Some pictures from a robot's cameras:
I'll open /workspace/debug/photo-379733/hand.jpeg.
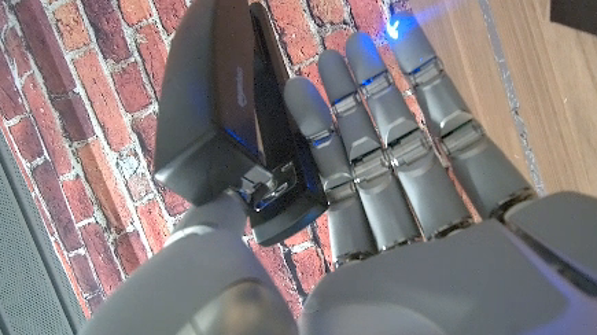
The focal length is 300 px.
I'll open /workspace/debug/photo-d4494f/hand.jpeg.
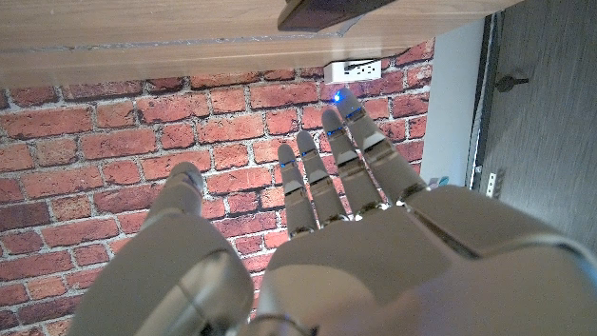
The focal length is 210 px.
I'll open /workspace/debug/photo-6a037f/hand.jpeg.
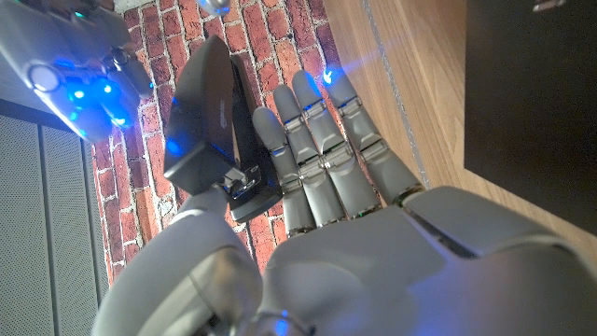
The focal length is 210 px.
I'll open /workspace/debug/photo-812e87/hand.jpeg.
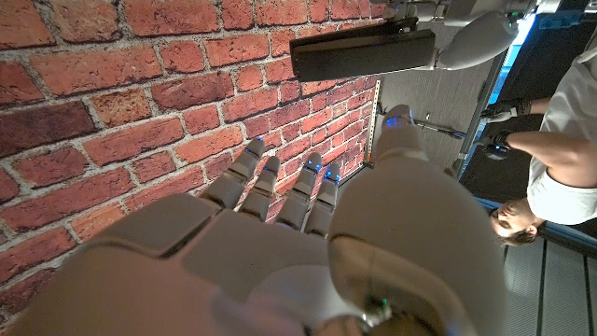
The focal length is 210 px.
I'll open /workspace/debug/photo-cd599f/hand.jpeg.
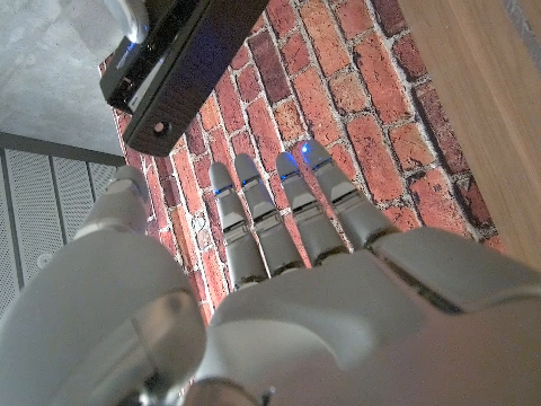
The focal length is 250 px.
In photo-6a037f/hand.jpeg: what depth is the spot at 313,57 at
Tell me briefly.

Around 624 mm.

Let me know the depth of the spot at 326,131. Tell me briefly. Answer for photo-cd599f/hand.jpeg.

593 mm.

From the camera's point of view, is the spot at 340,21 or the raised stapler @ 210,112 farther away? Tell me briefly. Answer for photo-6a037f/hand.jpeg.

The spot at 340,21 lies farther out.

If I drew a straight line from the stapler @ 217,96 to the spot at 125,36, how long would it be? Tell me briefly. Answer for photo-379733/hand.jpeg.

Close to 662 mm.

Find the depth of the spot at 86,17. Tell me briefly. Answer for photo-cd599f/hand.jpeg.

The spot at 86,17 sits about 775 mm away.

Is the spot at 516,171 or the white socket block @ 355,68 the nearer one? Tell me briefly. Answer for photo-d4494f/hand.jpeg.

The white socket block @ 355,68, I think.

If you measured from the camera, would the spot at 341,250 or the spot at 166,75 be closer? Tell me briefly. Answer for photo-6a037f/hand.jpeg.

The nearer one is the spot at 341,250.

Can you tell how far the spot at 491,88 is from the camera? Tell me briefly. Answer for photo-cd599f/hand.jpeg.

That's 359 mm.

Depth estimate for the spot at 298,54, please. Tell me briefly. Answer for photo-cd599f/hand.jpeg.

625 mm, roughly.

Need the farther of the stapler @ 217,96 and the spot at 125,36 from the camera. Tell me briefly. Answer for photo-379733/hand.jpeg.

The spot at 125,36 is the farther one.

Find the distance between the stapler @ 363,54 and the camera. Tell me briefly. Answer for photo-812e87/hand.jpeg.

That's 221 mm.

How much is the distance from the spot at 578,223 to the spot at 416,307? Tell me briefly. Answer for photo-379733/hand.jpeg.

My estimate is 40 mm.

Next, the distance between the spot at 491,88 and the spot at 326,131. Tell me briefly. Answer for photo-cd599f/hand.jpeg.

Estimated: 282 mm.

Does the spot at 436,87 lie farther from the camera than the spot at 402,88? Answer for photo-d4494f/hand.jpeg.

yes

